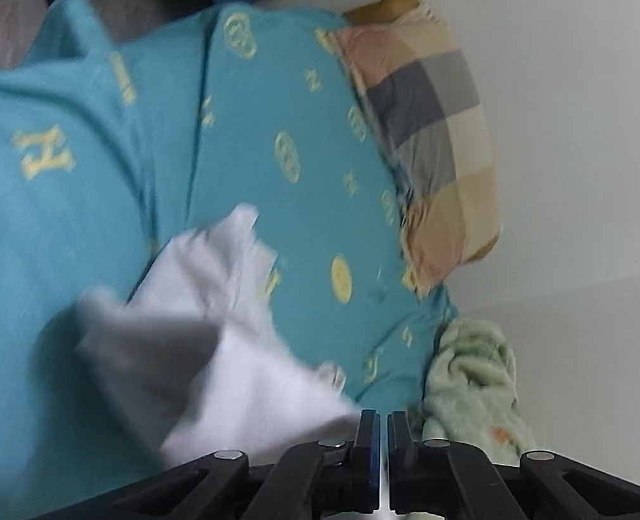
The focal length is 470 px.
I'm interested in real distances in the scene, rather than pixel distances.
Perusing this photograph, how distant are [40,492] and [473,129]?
4.087ft

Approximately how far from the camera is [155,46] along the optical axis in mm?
504

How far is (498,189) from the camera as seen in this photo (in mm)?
1434

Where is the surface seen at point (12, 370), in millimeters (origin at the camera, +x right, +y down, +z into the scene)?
(-206, 65, 257)

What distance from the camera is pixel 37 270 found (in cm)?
29.5

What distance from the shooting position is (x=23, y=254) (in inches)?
11.30

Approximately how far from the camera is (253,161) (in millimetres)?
612

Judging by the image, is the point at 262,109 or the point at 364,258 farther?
the point at 364,258

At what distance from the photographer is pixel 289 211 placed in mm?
670

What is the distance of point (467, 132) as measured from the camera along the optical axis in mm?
1203

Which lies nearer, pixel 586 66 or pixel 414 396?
pixel 414 396

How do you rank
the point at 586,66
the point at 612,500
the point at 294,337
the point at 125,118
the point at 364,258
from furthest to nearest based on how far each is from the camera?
the point at 586,66 → the point at 364,258 → the point at 294,337 → the point at 125,118 → the point at 612,500

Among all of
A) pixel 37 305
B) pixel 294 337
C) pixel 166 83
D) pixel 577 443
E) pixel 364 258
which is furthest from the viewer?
pixel 577 443

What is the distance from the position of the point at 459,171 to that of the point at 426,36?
380 mm

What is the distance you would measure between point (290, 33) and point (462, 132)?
0.593 metres

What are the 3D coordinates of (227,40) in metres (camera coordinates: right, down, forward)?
(-0.139, -0.312, 0.614)

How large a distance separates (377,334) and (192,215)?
1.695 ft

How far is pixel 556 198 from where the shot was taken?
1.394 m

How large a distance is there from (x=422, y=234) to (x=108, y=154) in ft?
3.067

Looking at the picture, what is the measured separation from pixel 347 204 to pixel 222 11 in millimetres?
410

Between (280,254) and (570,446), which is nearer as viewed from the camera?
(280,254)

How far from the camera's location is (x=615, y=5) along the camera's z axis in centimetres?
104.4

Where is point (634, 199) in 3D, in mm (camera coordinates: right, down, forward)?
(1022, -229, 1300)
